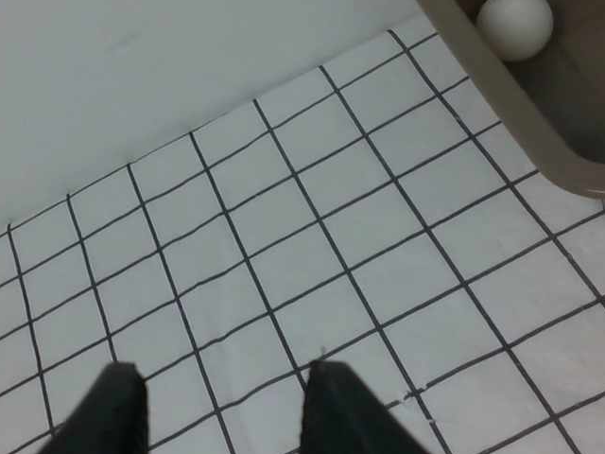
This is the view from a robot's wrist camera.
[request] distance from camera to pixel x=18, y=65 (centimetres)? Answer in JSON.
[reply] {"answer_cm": 48.9}
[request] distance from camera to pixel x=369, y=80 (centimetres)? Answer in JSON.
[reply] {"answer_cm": 53.6}
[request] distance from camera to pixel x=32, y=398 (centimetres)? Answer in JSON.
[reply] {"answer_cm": 49.2}
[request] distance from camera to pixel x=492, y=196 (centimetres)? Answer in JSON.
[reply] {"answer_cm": 46.6}
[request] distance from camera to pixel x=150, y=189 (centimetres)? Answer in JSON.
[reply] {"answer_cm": 54.9}
